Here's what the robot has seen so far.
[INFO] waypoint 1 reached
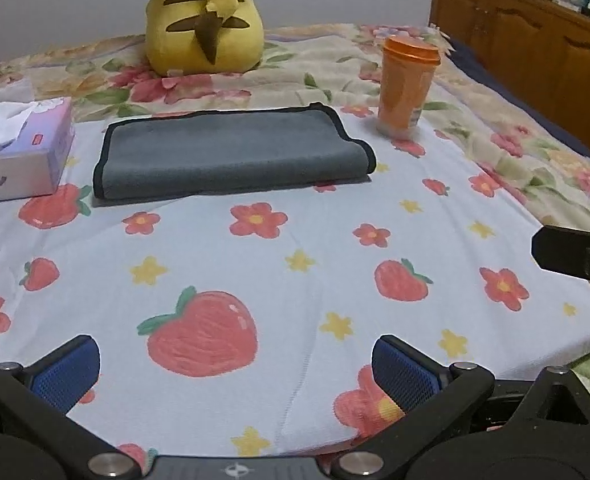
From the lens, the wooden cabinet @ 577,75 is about 1153 millimeters away.
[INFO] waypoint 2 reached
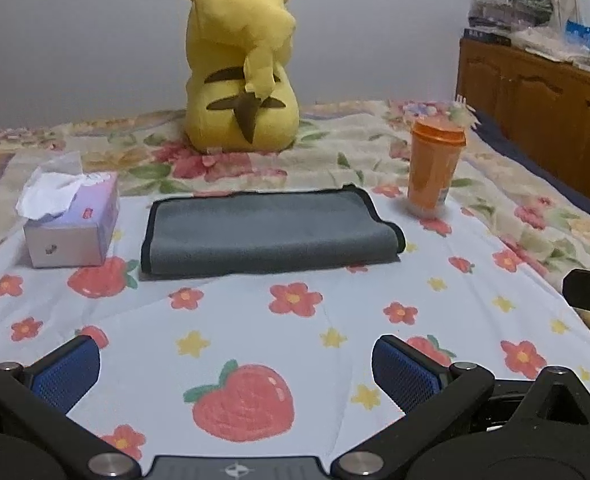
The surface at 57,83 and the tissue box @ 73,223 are 1492 millimeters apart.
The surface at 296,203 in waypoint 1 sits 428 millimeters from the camera.
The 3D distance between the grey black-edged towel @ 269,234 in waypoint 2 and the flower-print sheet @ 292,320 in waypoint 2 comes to 137 millimeters.
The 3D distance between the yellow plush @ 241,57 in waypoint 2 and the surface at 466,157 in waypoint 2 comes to 560 millimeters.
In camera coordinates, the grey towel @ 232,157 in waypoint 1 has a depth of 449 millimeters.
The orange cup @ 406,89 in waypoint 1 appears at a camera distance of 530 millimeters.
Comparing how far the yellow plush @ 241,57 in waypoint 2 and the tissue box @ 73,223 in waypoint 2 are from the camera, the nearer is the tissue box.
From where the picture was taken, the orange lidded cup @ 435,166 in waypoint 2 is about 568 millimeters away.
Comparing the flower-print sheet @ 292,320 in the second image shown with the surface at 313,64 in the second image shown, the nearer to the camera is the flower-print sheet @ 292,320 in the second image shown.
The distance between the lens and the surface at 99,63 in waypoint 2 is 1540 millimeters.
